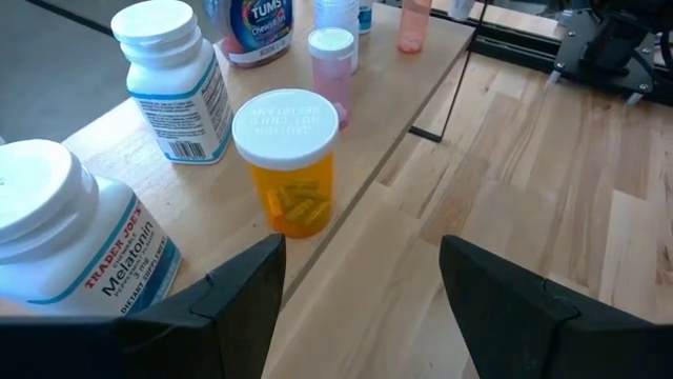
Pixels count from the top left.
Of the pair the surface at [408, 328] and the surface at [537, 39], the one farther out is the surface at [537, 39].
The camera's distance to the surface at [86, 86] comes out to 1936 mm.
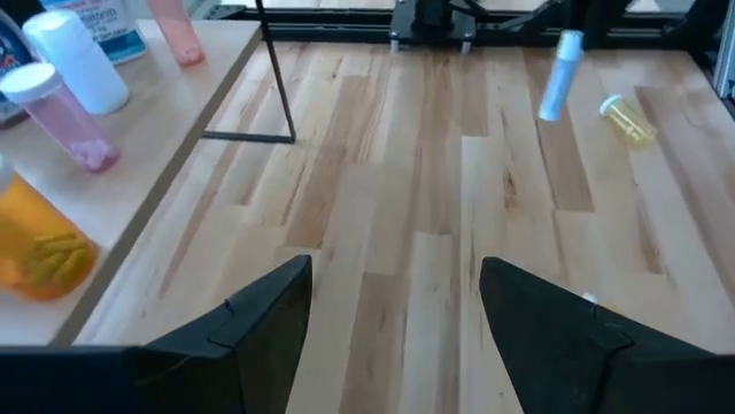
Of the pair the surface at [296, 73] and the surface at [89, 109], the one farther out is the surface at [296, 73].
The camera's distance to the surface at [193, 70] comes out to 299 mm.
